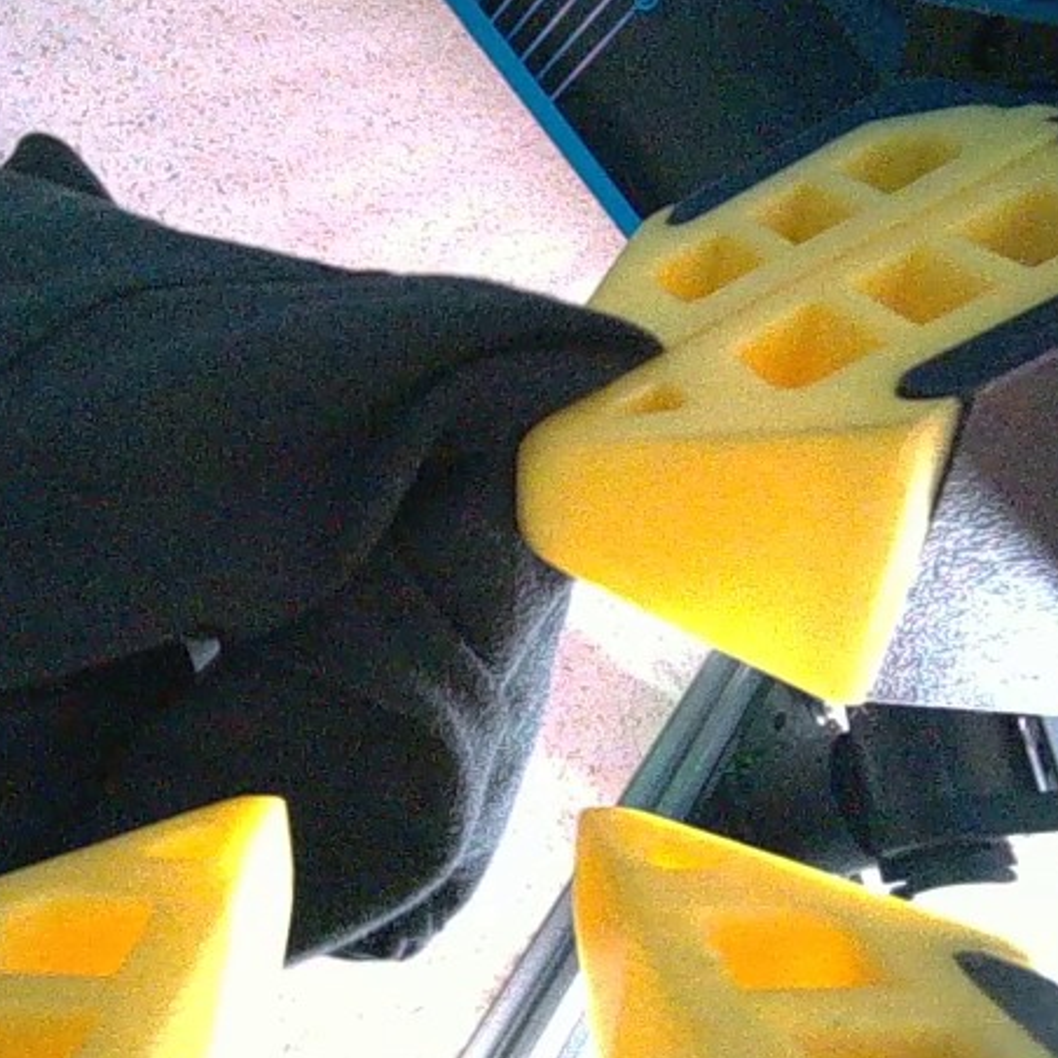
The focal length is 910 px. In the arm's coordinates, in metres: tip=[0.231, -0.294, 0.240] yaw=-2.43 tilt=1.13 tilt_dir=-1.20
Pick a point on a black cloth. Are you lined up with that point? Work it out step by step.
Black cloth: pixel (15, 553)
Spot straight below the gripper: (340, 879)
Gap right in the image ≈ -0.043 m
Gap up in the image ≈ 0.029 m
Image right, in the arm's axes = (cos(yaw), sin(yaw)) = (cos(-2.43), sin(-2.43)) = (-0.757, -0.653)
Image up, in the arm's axes = (-sin(yaw), cos(yaw)) = (0.653, -0.757)
Move = gap right × image right + gap up × image up = -0.043 × (-0.757, -0.653) + 0.029 × (0.653, -0.757) = (0.051, 0.006) m
New position = tip + move = (0.231, -0.294) + (0.051, 0.006) = (0.282, -0.288) m
Distance to move = √(0.051² + 0.006²) = 0.051 m
Lined up (within 0.02 m)? 0.051 ≥ 0.02, so no
